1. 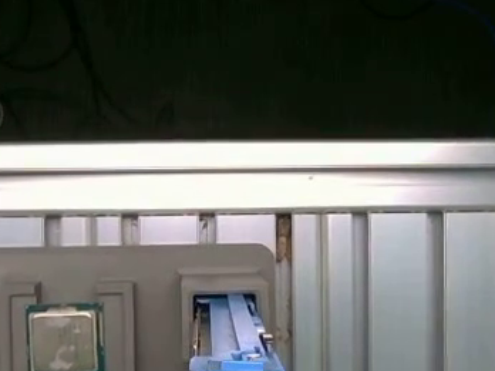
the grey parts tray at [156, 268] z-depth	0.28 m.
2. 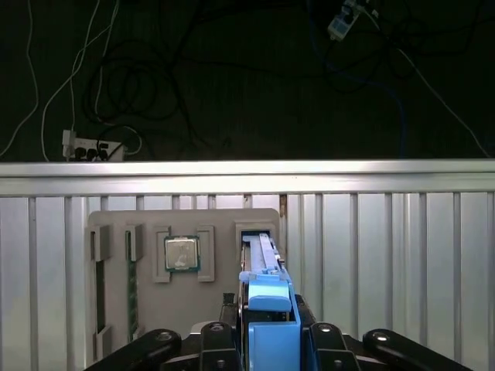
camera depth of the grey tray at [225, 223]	0.34 m.
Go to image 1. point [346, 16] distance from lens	1.17 m.
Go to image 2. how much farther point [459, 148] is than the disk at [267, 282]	1.07 m.
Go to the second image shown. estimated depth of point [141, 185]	0.34 m.
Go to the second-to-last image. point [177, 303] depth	0.28 m.
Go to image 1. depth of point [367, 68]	1.17 m.
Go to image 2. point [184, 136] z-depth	1.18 m.
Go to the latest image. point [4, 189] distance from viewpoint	0.34 m.
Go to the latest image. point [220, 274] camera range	0.33 m.
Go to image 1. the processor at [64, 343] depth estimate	0.26 m.
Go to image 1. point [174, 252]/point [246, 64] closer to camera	Point [174, 252].
